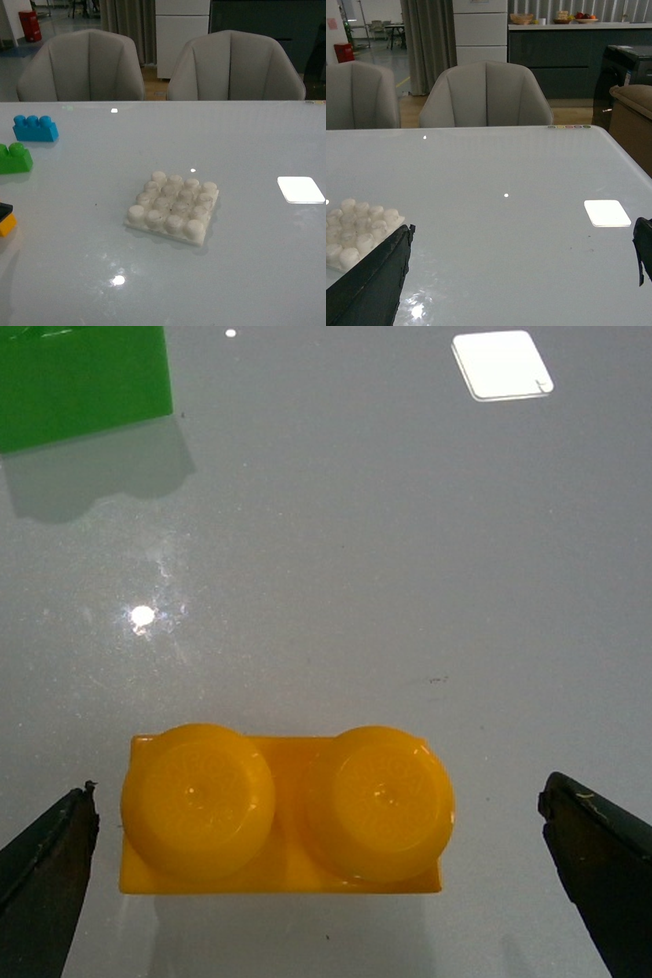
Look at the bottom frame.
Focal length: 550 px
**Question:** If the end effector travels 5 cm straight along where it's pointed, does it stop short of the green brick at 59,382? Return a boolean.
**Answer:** True

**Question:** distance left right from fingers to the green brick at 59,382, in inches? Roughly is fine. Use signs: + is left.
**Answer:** 3

